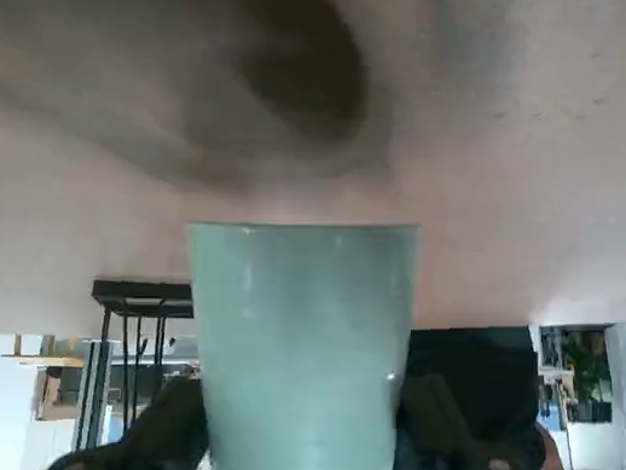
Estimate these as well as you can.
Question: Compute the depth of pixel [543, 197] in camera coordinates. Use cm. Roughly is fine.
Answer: 20cm

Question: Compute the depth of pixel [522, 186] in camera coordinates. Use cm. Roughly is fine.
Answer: 19cm

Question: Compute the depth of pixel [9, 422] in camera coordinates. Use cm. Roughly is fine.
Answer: 288cm

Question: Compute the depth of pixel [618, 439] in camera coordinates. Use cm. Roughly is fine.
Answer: 341cm

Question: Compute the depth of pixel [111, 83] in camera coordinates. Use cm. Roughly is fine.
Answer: 13cm

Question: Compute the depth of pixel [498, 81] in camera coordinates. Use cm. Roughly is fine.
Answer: 12cm

